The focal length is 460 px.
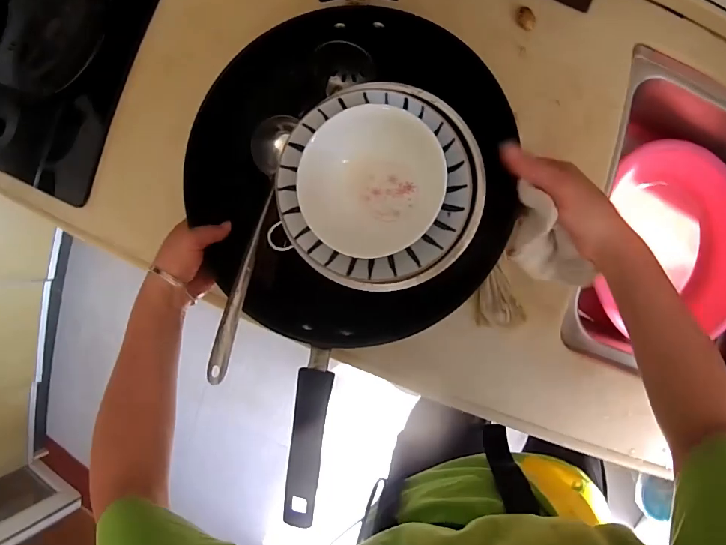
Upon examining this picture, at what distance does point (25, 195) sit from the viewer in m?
0.562

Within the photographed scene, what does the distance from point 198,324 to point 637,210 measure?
4.075ft

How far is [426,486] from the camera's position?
46.6cm

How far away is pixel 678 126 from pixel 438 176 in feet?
1.493

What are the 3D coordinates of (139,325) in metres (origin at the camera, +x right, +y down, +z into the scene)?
(-0.198, 0.048, 0.375)

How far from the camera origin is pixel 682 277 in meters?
0.623

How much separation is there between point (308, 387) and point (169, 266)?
0.173 metres

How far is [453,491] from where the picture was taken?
0.440m

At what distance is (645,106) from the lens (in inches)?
20.51

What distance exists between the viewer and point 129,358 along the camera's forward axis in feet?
1.175

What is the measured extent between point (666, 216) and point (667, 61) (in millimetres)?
264

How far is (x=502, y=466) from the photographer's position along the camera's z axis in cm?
47.0

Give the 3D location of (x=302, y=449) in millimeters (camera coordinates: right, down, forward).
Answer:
(-56, 168, 415)

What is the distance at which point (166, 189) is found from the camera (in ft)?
1.786

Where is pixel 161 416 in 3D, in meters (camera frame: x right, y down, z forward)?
(-0.171, 0.126, 0.357)

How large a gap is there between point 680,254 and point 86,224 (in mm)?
892

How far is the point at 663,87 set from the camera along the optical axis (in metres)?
0.495

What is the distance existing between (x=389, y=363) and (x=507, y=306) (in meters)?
0.137
